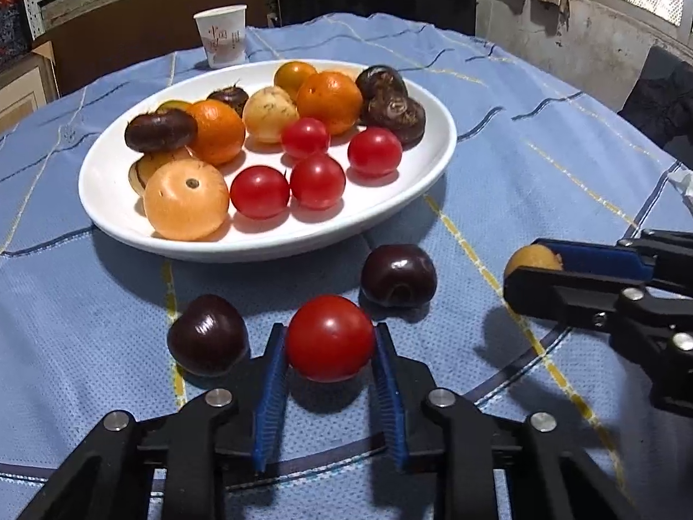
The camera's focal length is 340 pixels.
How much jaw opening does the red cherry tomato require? Roughly 2.9 cm.
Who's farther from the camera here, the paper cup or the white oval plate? The paper cup lies farther out.
